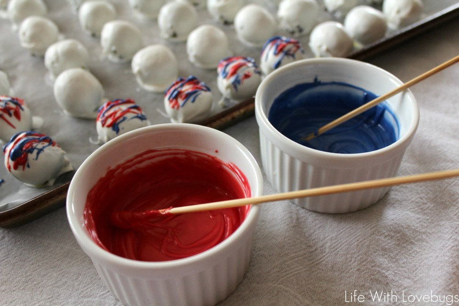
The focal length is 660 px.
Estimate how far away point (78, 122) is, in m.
0.391
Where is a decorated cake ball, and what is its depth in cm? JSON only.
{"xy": [35, 158], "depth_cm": 33.6}
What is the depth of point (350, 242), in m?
0.321
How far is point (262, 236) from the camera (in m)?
0.328
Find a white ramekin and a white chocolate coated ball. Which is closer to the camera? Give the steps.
White ramekin: pixel (329, 165), depth ≈ 30.7 cm
White chocolate coated ball: pixel (78, 93), depth ≈ 38.3 cm
Compare the depths: 30.7 < 38.3
Answer: white ramekin
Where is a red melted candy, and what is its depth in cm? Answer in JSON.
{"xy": [165, 193], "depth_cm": 32.5}
